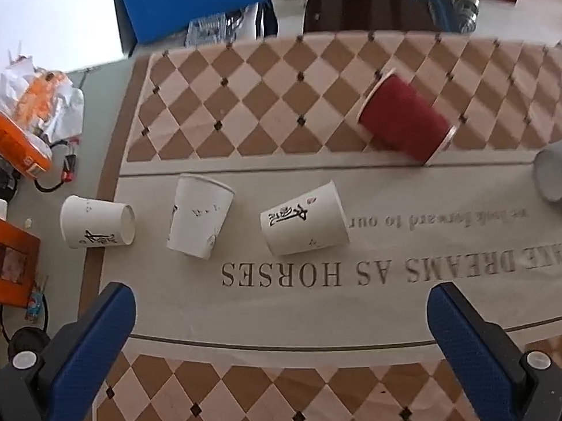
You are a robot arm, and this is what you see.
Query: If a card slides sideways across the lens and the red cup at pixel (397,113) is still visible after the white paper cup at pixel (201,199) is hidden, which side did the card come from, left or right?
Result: Left
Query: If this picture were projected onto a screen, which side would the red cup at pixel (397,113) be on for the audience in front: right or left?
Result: Right
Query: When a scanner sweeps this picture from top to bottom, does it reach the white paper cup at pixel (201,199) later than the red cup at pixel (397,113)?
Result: Yes
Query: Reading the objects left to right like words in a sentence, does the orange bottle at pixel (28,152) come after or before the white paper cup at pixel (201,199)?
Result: Before
